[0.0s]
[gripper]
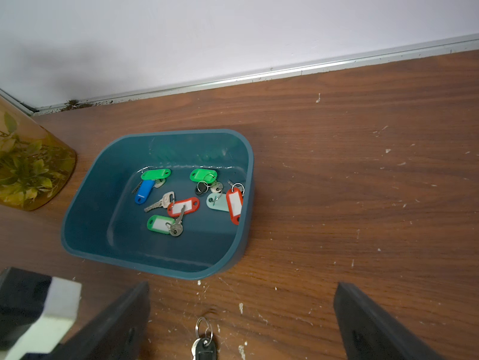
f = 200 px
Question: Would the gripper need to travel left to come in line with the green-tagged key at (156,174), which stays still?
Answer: Yes.

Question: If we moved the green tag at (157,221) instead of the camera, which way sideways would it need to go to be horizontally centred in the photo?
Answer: right

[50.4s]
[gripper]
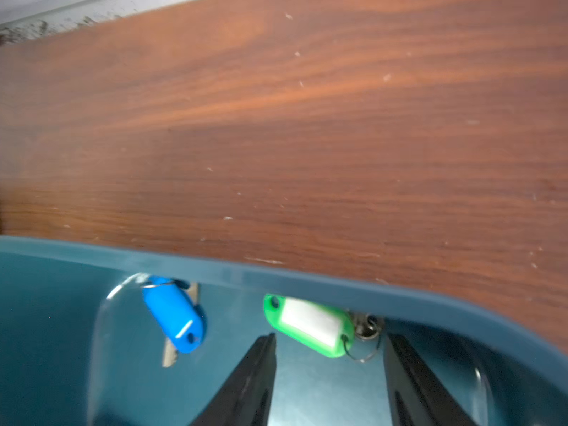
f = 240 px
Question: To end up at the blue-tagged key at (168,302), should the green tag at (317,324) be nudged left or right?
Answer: left

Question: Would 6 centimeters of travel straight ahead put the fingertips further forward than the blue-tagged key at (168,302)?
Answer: Yes.

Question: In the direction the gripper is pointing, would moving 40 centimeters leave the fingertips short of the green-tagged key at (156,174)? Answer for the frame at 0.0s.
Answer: No.

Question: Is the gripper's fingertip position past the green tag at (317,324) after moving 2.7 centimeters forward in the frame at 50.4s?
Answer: Yes.

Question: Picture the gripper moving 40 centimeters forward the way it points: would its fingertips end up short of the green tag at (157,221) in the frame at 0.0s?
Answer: No.

